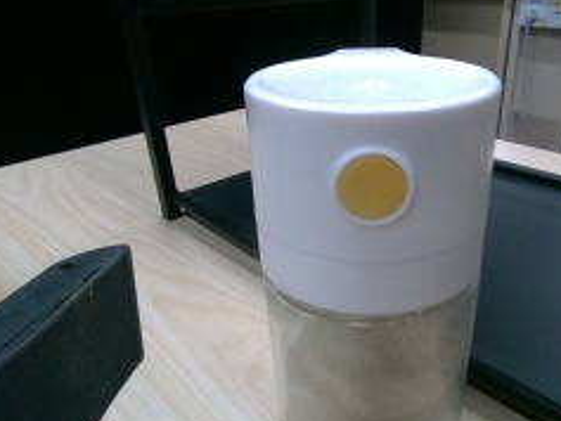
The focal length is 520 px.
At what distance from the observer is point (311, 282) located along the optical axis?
0.425 feet

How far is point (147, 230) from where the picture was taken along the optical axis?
1.136 ft

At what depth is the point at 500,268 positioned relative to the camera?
0.26 meters

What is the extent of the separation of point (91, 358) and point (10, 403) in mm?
17

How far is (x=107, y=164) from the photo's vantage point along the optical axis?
1.528 ft

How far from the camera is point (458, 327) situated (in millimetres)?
132

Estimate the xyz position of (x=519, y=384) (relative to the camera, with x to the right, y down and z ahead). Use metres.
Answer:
(0.088, 0.064, 0.179)

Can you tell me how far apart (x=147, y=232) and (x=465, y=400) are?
0.741ft

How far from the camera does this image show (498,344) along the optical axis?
209mm

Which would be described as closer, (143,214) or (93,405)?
(93,405)

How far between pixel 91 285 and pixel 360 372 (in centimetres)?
8.2

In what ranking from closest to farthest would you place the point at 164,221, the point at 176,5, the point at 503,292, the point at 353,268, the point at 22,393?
the point at 22,393
the point at 353,268
the point at 503,292
the point at 176,5
the point at 164,221

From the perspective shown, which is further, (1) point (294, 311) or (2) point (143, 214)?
(2) point (143, 214)

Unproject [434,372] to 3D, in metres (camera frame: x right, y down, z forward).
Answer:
(0.041, 0.043, 0.133)

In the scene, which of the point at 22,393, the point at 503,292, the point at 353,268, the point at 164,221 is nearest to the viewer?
the point at 22,393

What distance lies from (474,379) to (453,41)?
61.94 inches

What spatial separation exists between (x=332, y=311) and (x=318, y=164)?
40 mm

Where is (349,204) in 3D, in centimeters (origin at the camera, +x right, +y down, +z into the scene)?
(1.6, -0.1, 11.5)

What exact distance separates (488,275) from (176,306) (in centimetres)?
16.0

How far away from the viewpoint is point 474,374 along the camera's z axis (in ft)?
0.64

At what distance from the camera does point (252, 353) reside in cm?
23.0

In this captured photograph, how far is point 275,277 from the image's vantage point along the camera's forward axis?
0.14 meters

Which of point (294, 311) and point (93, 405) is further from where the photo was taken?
point (294, 311)
